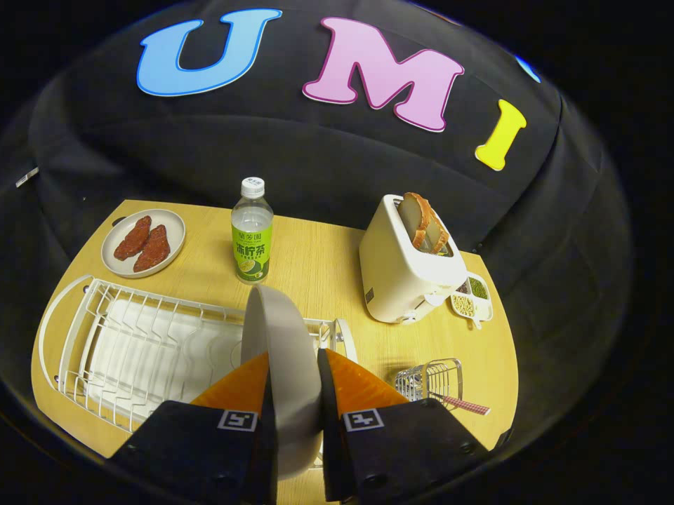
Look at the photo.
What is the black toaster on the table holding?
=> Slices of bread, but the toaster is white
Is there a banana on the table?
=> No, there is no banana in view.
Give an estimate of the distance between the green-labelled bottle near x=252, y=231 and point x=269, y=175. Reply in plain English.
=> Measured point to point, the green-labelled bottle near x=252, y=231 and point x=269, y=175 are 291 millimeters apart.
Say the depth of point x=269, y=175. Reply in plain English.
=> Measured from the camera, point x=269, y=175 is 520 millimeters away.
For the log: distance between point x=491, y=191 and point x=353, y=208? Reply in plain English.
=> Point x=491, y=191 and point x=353, y=208 sit about 505 millimeters from each other.
Along the viewing direction, how far away is the green-labelled bottle near x=252, y=231? Reply in plain English.
=> From the lens, the green-labelled bottle near x=252, y=231 is about 299 millimeters away.
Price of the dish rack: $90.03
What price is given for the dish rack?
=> $90.03
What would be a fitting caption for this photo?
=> Robot gripper over a kitchen-style table
